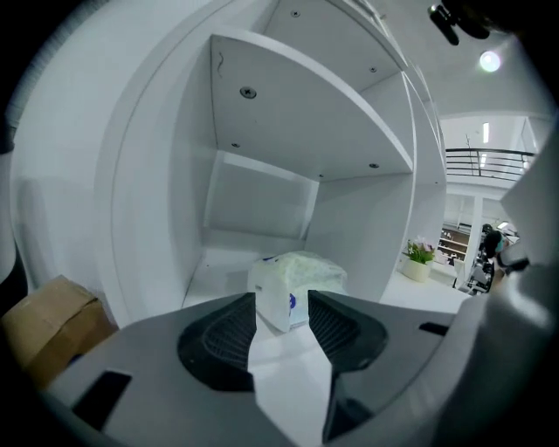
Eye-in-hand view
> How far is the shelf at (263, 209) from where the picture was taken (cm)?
30.8
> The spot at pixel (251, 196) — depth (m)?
0.292
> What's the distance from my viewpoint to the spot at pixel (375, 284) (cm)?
16.7
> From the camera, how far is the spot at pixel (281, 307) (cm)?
11.9
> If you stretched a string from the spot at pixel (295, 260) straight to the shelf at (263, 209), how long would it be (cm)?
19.0
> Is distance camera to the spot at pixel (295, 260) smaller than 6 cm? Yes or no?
no
